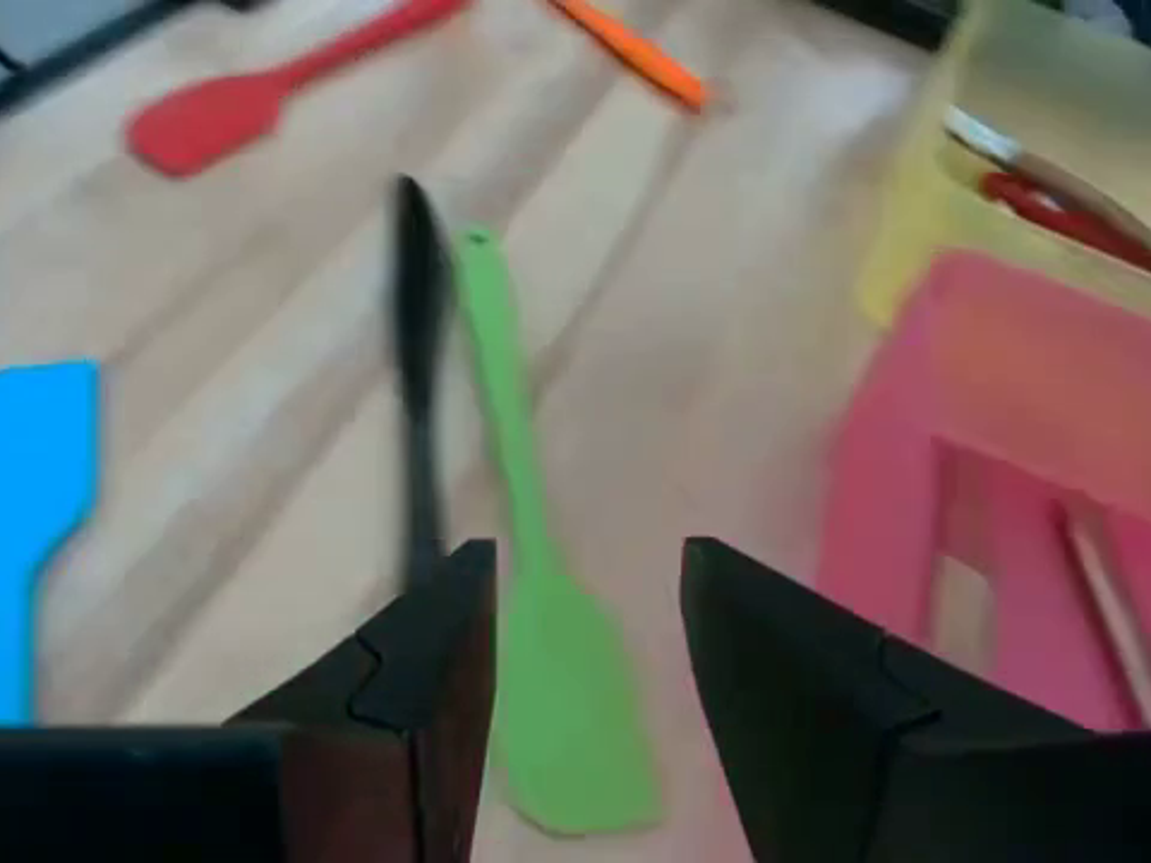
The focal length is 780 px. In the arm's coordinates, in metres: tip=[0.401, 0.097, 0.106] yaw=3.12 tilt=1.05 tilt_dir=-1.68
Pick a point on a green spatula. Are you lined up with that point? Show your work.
Green spatula: pixel (569, 734)
Spot straight below the gripper: (486, 777)
Offset right in the picture ≈ 0.021 m
Offset up in the picture ≈ 0.011 m
Picture right, in the arm's axes = (cos(yaw), sin(yaw)) = (cos(3.12), sin(3.12)) = (-1.000, 0.022)
Picture up, in the arm's axes = (-sin(yaw), cos(yaw)) = (-0.022, -1.000)
Move = offset right · picture right + offset up · picture up = 0.021 · (-1.000, 0.022) + 0.011 · (-0.022, -1.000) = (-0.021, -0.011) m
New position = tip + move = (0.401, 0.097) + (-0.021, -0.011) = (0.380, 0.086) m
Length of the move = √((-0.021)² + (-0.011)²) = 0.024 m
Lined up (within 0.02 m)? 0.024 ≥ 0.02, so no
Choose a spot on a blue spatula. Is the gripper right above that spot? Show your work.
Blue spatula: pixel (15, 480)
Spot straight below the gripper: (486, 777)
Offset right in the picture ≈ -0.130 m
Offset up in the picture ≈ 0.066 m
Picture right, in the arm's axes = (cos(yaw), sin(yaw)) = (cos(3.12), sin(3.12)) = (-1.000, 0.022)
Picture up, in the arm's axes = (-sin(yaw), cos(yaw)) = (-0.022, -1.000)
Move = offset right · picture right + offset up · picture up = -0.130 · (-1.000, 0.022) + 0.066 · (-0.022, -1.000) = (0.129, -0.069) m
New position = tip + move = (0.401, 0.097) + (0.129, -0.069) = (0.530, 0.028) m
Length of the move = √(0.129² + (-0.069)²) = 0.146 m
Lined up (within 0.02 m)? 0.146 ≥ 0.02, so no
